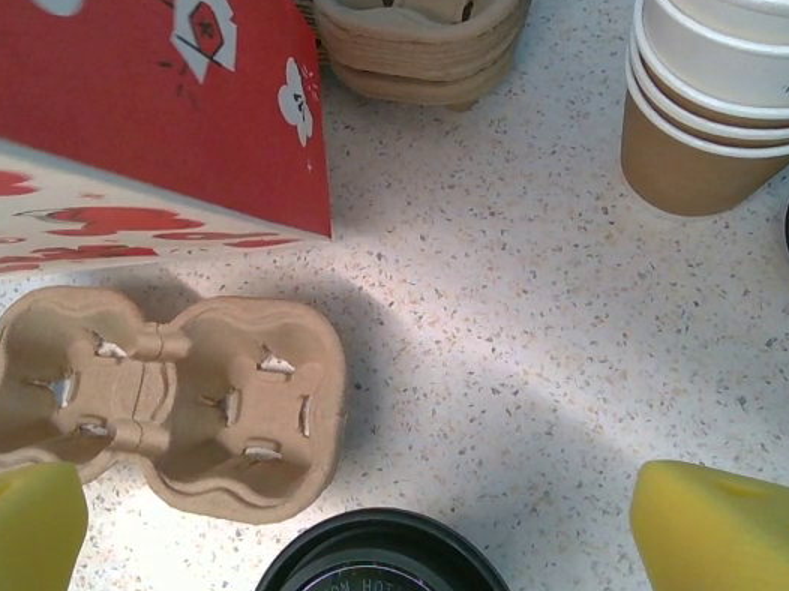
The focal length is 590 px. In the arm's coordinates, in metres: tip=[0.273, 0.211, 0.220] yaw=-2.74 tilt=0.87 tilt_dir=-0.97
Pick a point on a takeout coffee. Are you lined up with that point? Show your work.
Takeout coffee: pixel (383, 573)
Where the gripper would land, going straight down: (453, 503)
Gap right in the image ≈ -0.013 m
Gap up in the image ≈ -0.020 m
Image right, in the arm's axes = (cos(yaw), sin(yaw)) = (cos(-2.74), sin(-2.74)) = (-0.920, -0.391)
Image up, in the arm's axes = (-sin(yaw), cos(yaw)) = (0.391, -0.920)
Move = gap right × image right + gap up × image up = -0.013 × (-0.920, -0.391) + (-0.020) × (0.391, -0.920) = (0.004, 0.023) m
New position = tip + move = (0.273, 0.211) + (0.004, 0.023) = (0.277, 0.234) m
Length of the move = √(0.004² + 0.023²) = 0.023 m
Lined up (within 0.02 m)? 0.023 ≥ 0.02, so no
